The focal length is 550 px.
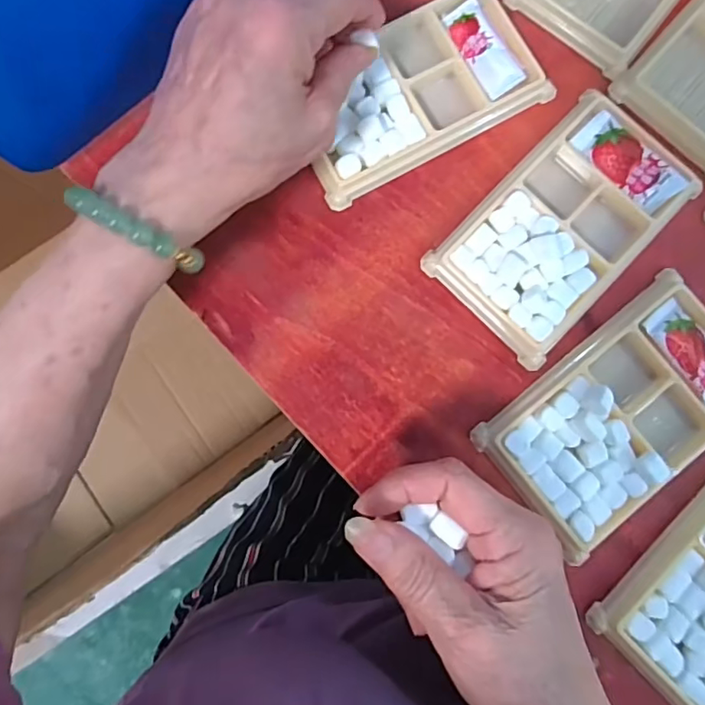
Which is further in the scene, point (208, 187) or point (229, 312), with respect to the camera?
point (229, 312)

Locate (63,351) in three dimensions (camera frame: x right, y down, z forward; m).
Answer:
(-0.116, -0.001, 0.221)

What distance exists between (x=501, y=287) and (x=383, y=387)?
0.08 meters

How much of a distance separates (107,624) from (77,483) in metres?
0.42

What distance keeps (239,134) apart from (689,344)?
238 mm

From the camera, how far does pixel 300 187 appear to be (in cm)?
28.9

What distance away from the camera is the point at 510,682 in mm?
208

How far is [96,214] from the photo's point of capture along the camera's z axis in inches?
8.17

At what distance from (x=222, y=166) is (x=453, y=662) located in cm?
20.4

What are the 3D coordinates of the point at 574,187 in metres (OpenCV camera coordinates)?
(0.119, -0.090, 0.292)

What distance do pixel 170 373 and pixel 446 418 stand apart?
438mm

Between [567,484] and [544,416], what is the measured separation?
0.04 metres

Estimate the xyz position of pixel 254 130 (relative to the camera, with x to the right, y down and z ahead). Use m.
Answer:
(-0.038, -0.086, 0.207)

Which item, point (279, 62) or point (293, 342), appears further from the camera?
point (293, 342)

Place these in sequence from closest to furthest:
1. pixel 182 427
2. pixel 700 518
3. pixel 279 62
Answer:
pixel 279 62, pixel 700 518, pixel 182 427

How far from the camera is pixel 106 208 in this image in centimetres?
21.1

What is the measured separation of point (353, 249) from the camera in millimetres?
288

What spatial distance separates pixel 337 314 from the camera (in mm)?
286

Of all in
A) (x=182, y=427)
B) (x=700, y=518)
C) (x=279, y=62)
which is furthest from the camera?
(x=182, y=427)

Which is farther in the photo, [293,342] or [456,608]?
[293,342]

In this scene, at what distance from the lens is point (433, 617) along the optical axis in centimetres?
21.3

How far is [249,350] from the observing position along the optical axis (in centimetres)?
28.3

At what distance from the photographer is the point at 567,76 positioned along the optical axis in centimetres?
29.5
